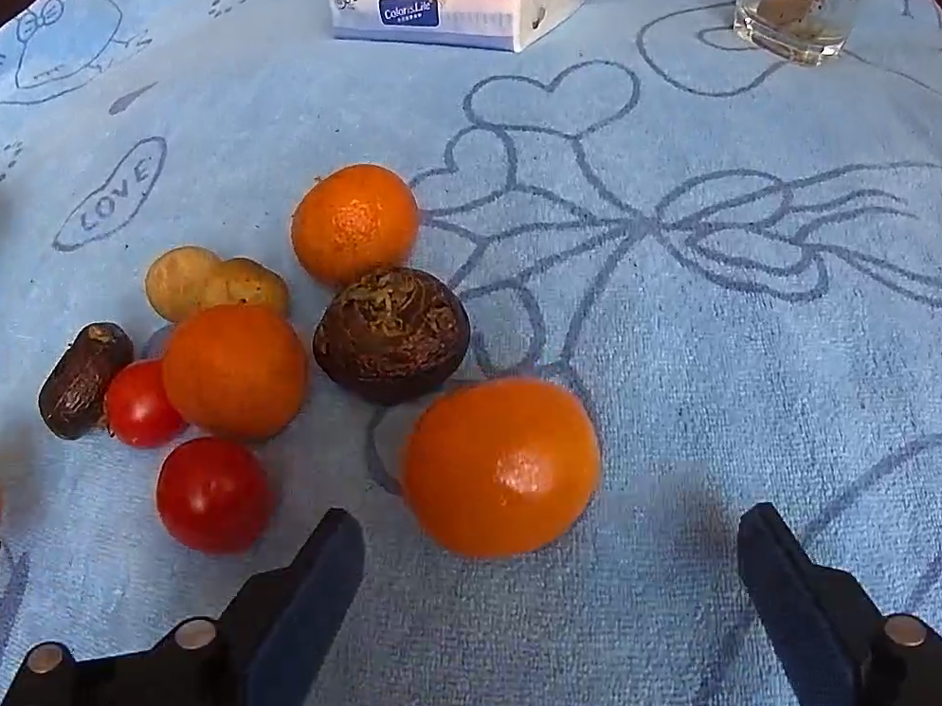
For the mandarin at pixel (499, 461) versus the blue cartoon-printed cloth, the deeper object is the blue cartoon-printed cloth.
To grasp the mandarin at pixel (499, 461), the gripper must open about 4.1 cm.
